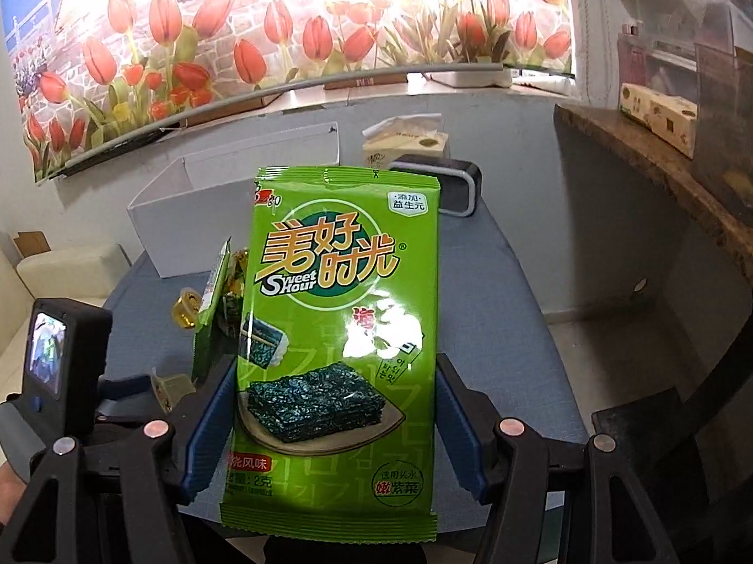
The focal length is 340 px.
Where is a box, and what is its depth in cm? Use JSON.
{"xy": [198, 204], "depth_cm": 38.8}
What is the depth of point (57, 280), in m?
0.93
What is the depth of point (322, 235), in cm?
12.4
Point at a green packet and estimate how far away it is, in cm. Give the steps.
Location: (335, 365)
Edge pixels: (239, 354), (435, 355)
Apparent size = sqrt((435 - 239)^2 + (355 - 354)^2) = 196 px
Actual size: about 6.6 cm
Depth = focal length * actual size / apparent size = 340 * 6.6 / 196 = 11.4 cm
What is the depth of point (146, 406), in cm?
28.1
